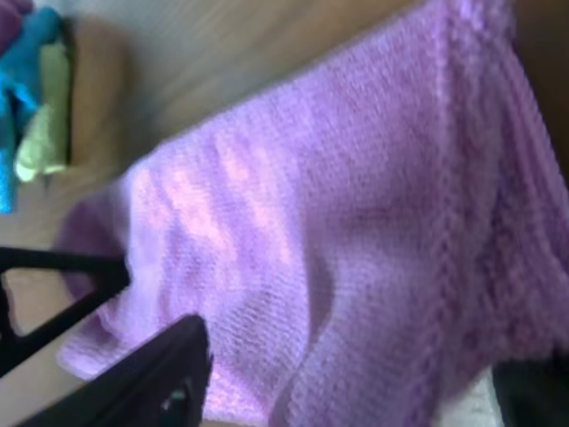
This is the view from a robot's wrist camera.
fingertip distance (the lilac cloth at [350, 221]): 0.037 metres
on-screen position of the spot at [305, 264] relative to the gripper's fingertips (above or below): above
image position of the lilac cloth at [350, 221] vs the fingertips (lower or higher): higher
